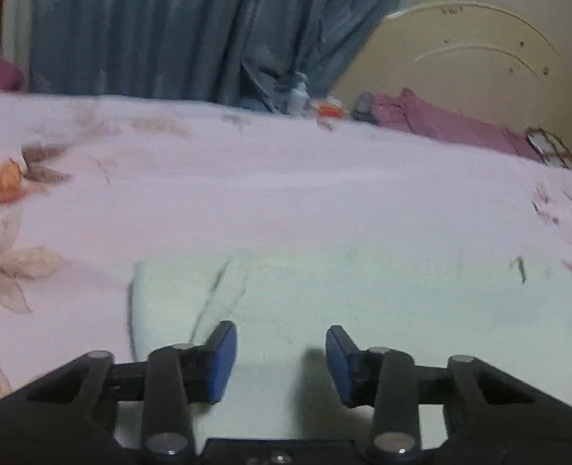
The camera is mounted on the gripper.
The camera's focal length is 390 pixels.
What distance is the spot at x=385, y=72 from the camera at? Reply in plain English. Depth: 140.4 cm.
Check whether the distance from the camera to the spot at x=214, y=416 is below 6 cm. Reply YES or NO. NO
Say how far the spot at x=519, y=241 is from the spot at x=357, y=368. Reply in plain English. ~27.8 cm
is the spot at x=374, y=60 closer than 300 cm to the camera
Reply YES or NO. YES
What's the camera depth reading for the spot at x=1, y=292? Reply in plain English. The depth is 13.9 cm.
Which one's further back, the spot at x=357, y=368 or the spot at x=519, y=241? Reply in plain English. That would be the spot at x=519, y=241.
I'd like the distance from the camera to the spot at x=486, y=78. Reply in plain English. 149.5 cm or so.
